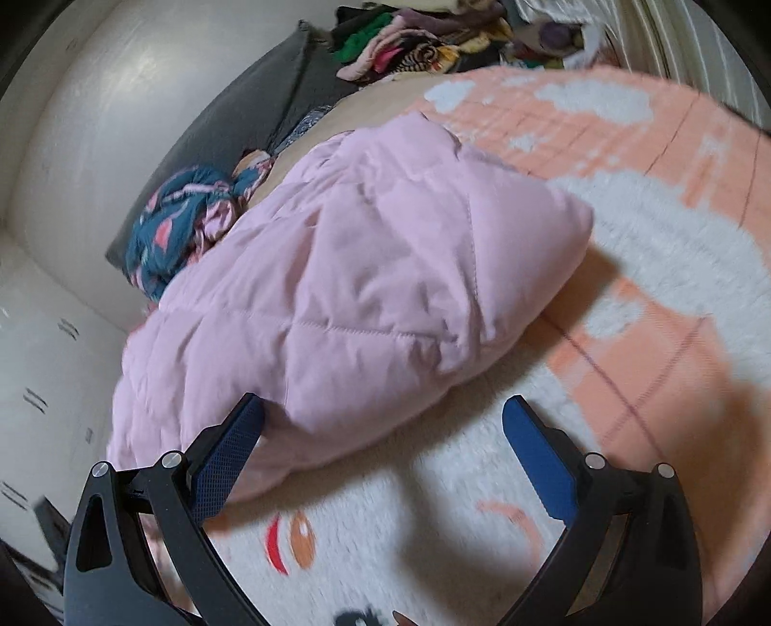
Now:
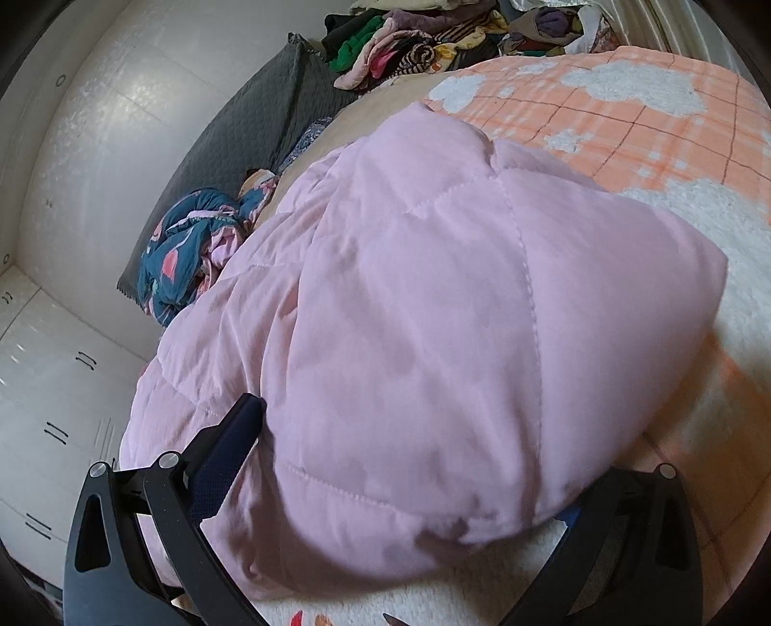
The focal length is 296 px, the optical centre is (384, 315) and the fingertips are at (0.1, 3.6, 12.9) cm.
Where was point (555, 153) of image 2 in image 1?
[514, 151]
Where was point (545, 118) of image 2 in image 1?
[514, 123]
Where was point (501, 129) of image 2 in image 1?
[478, 131]
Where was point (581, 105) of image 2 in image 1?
[546, 115]
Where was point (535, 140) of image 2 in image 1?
[502, 140]
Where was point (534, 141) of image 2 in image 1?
[501, 141]
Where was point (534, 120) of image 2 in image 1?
[505, 125]
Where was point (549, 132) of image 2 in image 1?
[514, 135]
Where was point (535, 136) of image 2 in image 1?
[503, 137]
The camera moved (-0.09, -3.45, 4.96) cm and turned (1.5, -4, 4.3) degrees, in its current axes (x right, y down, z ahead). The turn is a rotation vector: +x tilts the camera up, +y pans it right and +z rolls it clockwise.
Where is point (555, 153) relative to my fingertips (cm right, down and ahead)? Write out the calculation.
Match in image 1: (514, 151)
Lens distortion: too large to triangulate
Depth ≈ 15.7 cm
Right of the camera ≈ 11.9 cm
Down from the camera ≈ -11.3 cm
Offset = (right, down, depth) − fingertips = (11.9, -11.3, 15.7) − (0.1, 3.6, 12.9) = (11.8, -14.9, 2.8) cm
Is that point where the fingertips would close? no
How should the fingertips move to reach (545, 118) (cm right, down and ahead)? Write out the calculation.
Match in image 1: (514, 123)
Lens distortion: too large to triangulate
Depth ≈ 18.0 cm
Right of the camera ≈ 13.6 cm
Down from the camera ≈ -16.7 cm
Offset = (right, down, depth) − fingertips = (13.6, -16.7, 18.0) − (0.1, 3.6, 12.9) = (13.5, -20.3, 5.1) cm
Is that point where the fingertips would close? no
